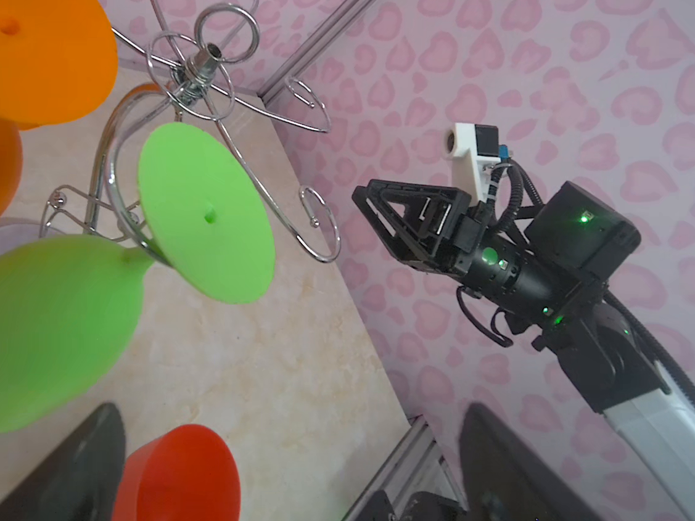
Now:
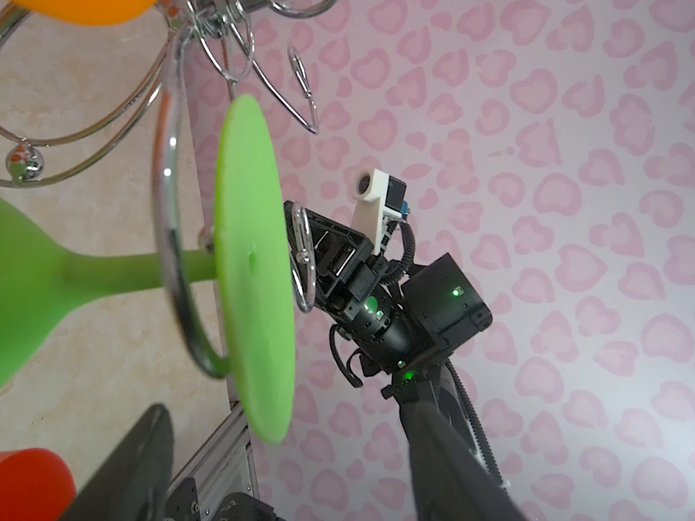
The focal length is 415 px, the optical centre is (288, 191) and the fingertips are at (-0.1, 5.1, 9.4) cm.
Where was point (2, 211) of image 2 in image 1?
[84, 242]
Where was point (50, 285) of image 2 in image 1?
[117, 268]
